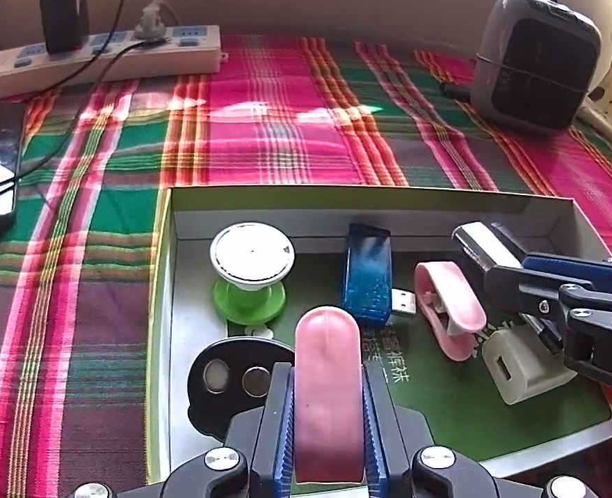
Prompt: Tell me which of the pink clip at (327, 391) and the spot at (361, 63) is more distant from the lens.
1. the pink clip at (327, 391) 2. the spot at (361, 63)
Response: 2

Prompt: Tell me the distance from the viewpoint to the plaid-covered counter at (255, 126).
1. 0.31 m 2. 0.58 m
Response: 1

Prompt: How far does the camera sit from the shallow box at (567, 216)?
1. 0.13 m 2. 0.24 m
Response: 2

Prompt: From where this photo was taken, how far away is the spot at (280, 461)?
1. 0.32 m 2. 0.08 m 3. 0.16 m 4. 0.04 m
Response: 2

